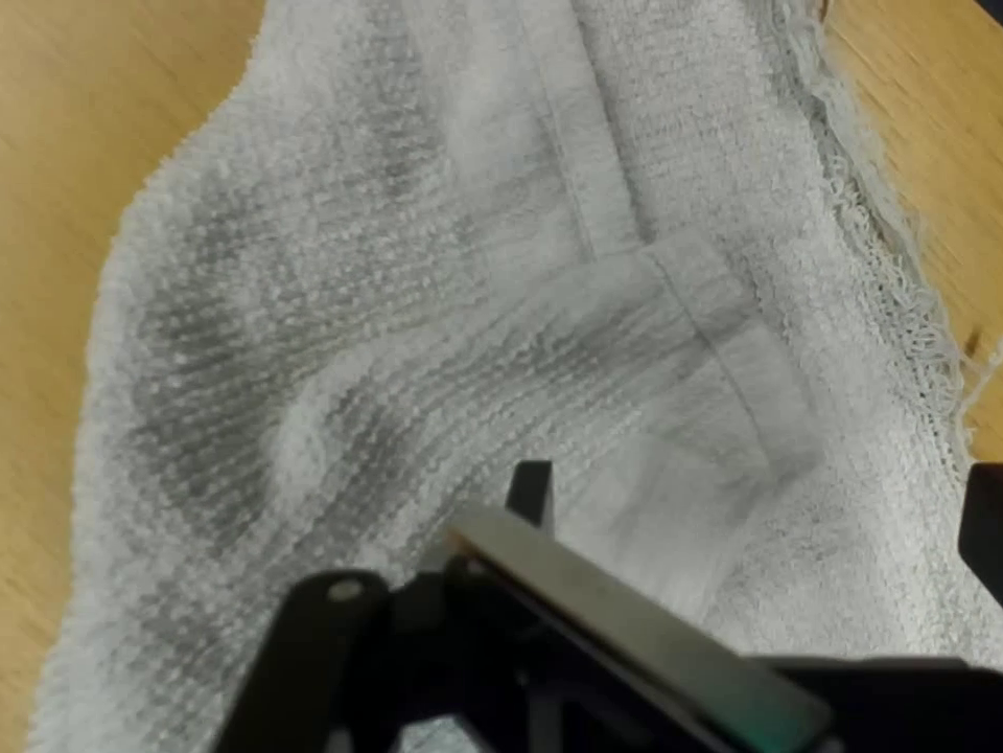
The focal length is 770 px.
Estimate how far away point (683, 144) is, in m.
0.200
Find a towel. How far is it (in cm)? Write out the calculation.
Location: (513, 238)
Edge pixels: (86, 389), (940, 310)
Span in pixels = sqrt((940 - 86)**2 + (389 - 310)**2) = 858 px
Physical span ~ 20.5 cm
Depth = focal length * physical span / span in pixels = 770 * 20.5 / 858 = 18.4 cm
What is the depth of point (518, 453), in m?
0.204
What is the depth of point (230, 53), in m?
0.201
